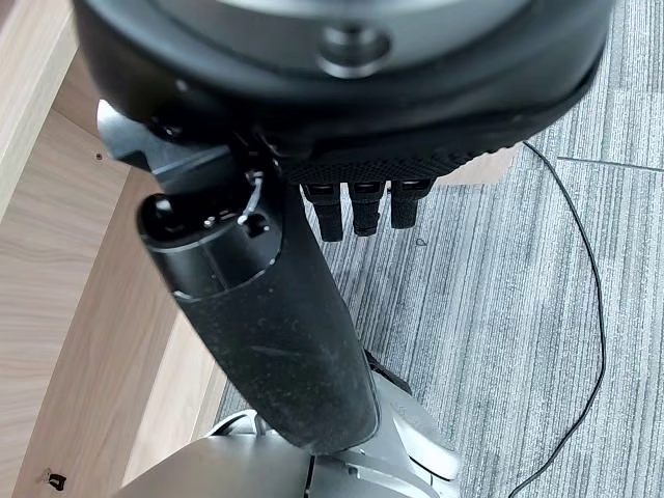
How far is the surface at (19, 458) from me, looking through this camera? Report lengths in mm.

563

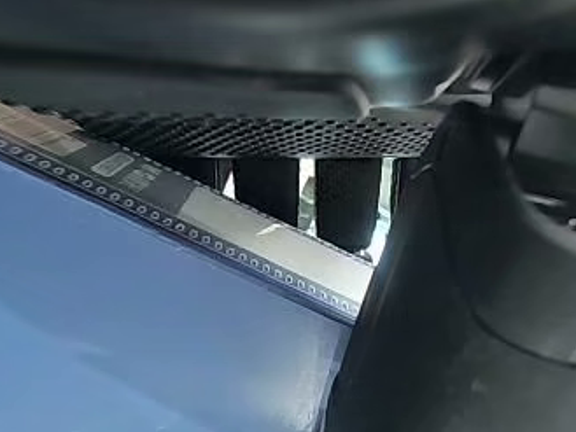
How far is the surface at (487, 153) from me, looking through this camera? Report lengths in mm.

60

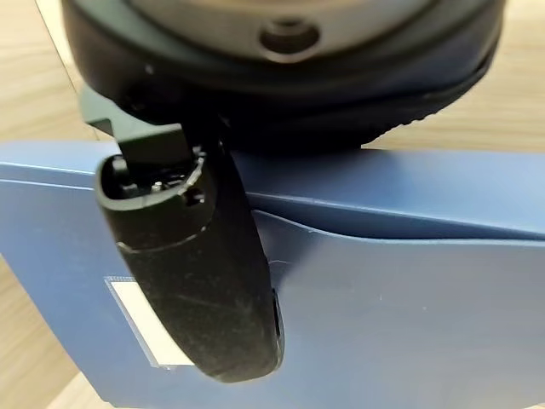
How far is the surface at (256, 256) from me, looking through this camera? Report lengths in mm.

68

